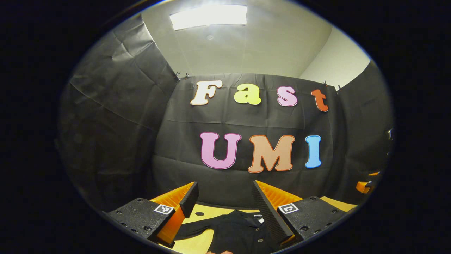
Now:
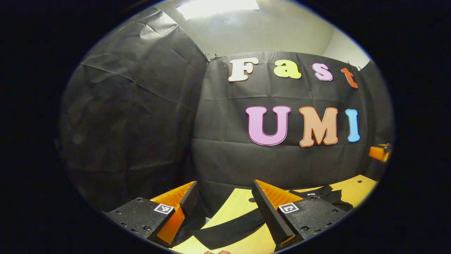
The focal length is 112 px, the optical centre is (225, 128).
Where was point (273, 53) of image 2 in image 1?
[240, 75]
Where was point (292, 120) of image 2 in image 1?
[243, 148]
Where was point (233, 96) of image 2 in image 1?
[191, 119]
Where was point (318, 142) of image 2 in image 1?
[269, 169]
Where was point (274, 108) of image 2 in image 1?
[225, 136]
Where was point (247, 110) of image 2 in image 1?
[201, 135]
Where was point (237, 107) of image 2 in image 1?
[194, 131]
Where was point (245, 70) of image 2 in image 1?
[207, 94]
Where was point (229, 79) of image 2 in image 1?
[191, 102]
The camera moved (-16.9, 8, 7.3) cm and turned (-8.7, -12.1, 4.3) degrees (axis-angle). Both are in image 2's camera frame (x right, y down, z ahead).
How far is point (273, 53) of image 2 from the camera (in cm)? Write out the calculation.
In image 1: (240, 75)
Lens distortion: too large to triangulate
Estimated depth ≈ 77.3 cm
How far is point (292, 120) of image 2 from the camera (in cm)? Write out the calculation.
In image 1: (243, 148)
Lens distortion: too large to triangulate
Estimated depth ≈ 64.6 cm
